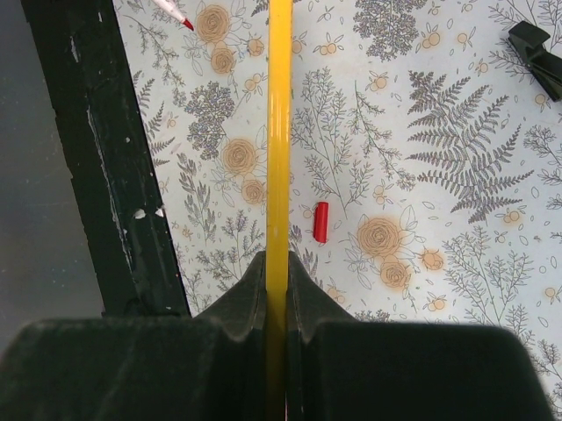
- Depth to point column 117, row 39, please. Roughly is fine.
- 16 in.
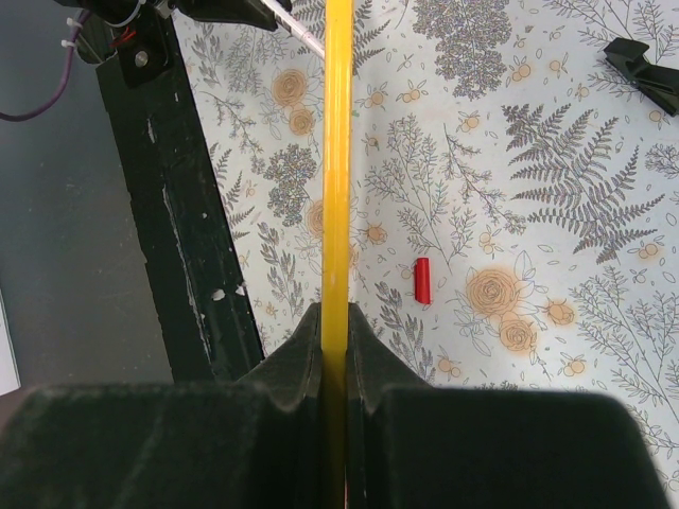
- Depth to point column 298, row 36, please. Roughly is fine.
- 11 in.
